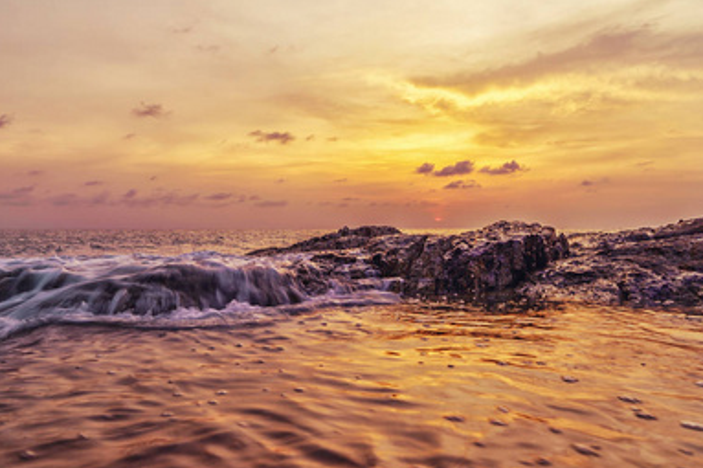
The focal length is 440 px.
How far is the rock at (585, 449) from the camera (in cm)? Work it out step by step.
Edge pixels: (571, 446), (599, 452)
Real span ~ 20.3 cm
Span in pixels = sqrt((599 - 571)**2 + (452 - 446)**2) = 29 px
Distance = focal length * real span / span in pixels = 440 * 20.3 / 29 = 308.0 cm
